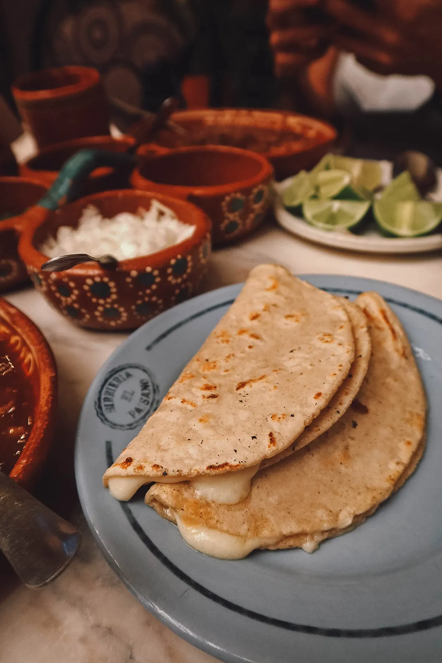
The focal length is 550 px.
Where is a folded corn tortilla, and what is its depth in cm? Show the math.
Position in the image: (322, 465)
Endpoints: (207, 553), (419, 382)
Apparent span = sqrt((419 - 207)^2 + (553 - 382)^2) = 272 px
Actual span: about 12.2 cm
Distance from the camera = focal length * actual span / apparent span = 550 * 12.2 / 272 = 24.7 cm
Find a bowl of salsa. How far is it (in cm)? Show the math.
Position in the image: (256, 134)
Endpoints: (160, 132), (330, 144)
Apparent span = sqrt((330 - 160)^2 + (144 - 132)^2) = 170 px
Actual span: about 16.4 cm
Distance from the camera = focal length * actual span / apparent span = 550 * 16.4 / 170 = 53.1 cm
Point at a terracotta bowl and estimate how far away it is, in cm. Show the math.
Position in the image: (130, 276)
Endpoints: (29, 272), (208, 258)
Apparent span = sqrt((208 - 29)^2 + (272 - 258)^2) = 180 px
Actual span: about 10.5 cm
Distance from the camera = focal length * actual span / apparent span = 550 * 10.5 / 180 = 32.1 cm
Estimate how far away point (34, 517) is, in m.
0.201
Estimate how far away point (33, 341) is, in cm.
26.6
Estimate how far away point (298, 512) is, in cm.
23.7
